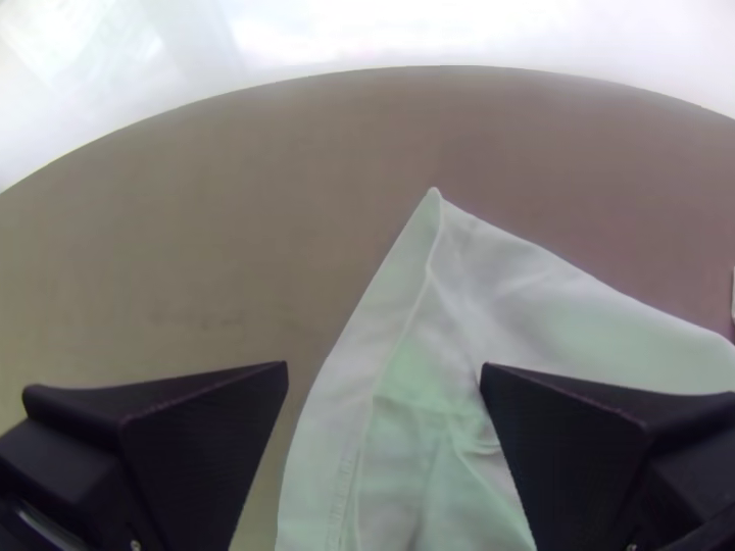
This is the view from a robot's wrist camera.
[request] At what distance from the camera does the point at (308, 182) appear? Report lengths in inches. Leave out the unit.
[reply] 6.9
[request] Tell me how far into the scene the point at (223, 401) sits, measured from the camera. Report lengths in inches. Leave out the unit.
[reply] 2.8
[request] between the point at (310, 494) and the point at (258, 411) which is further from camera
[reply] point at (310, 494)
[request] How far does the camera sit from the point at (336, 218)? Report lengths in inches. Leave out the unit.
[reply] 6.7
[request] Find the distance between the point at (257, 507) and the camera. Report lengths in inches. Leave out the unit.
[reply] 5.5
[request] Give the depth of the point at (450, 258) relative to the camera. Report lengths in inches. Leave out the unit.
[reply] 6.2
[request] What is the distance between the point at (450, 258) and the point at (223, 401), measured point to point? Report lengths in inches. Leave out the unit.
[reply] 4.6
